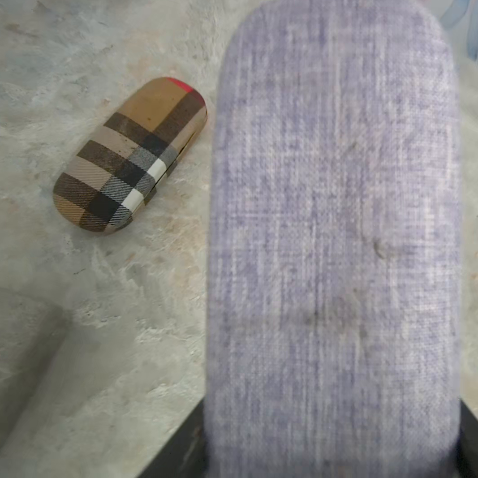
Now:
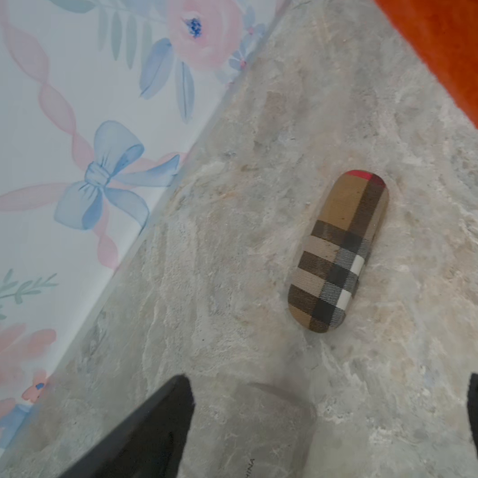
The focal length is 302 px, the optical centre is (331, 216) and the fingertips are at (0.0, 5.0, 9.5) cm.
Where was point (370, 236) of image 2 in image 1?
[178, 146]
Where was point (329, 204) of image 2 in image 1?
[135, 100]
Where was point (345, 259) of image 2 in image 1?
[143, 159]
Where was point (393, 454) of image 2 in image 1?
[159, 351]
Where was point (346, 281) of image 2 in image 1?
[140, 181]
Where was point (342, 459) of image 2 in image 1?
[96, 362]
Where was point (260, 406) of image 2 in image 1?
out of view
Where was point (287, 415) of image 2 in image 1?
[24, 311]
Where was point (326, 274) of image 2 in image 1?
[115, 169]
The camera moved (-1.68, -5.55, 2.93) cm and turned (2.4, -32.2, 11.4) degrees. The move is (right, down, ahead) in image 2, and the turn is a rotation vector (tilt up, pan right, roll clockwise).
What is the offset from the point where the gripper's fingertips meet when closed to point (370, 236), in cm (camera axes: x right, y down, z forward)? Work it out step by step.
Match in image 1: (178, 146)
Lens distortion: small, but non-square pixels can throw off triangulation
Depth: about 30.0 cm
Right of the camera = (x - centre x) * depth / focal length = (370 - 331) * 30.0 / 302 = 3.9 cm
Down from the camera = (y - centre y) * depth / focal length = (236 - 216) * 30.0 / 302 = 2.0 cm
From the fingertips = (right, down, depth) - fingertips = (3.9, 2.0, 30.0) - (0.0, 5.0, 9.5) = (3.9, -3.0, 20.5) cm
Is that point where the fingertips would close? no
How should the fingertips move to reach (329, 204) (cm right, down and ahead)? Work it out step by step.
Match in image 1: (135, 100)
Lens distortion: small, but non-square pixels can throw off triangulation
Depth: about 31.5 cm
Right of the camera: about -0.2 cm
Down from the camera: about -1.1 cm
From the fingertips = (right, down, depth) - fingertips = (-0.2, -1.1, 31.5) - (0.0, 5.0, 9.5) = (-0.2, -6.1, 22.0) cm
Is that point where the fingertips would close? no
